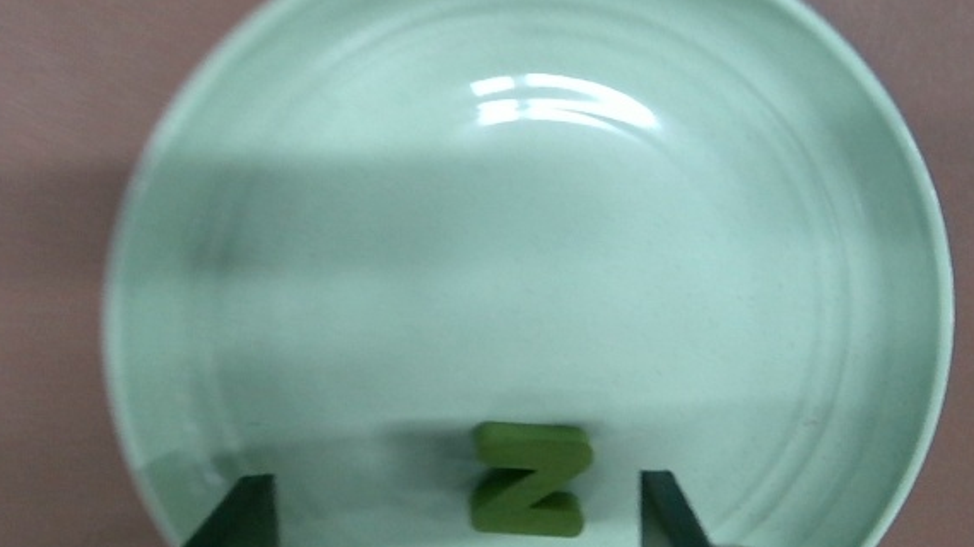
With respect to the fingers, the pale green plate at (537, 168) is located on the right.
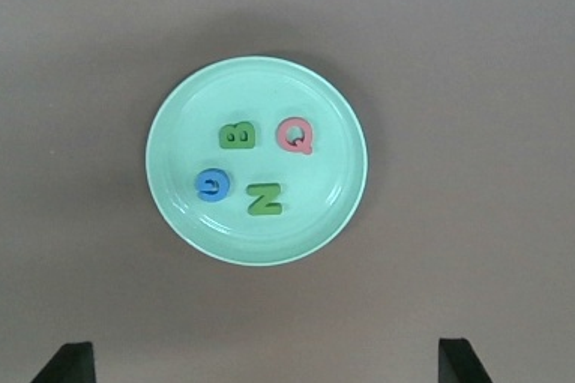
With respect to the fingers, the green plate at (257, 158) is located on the left.
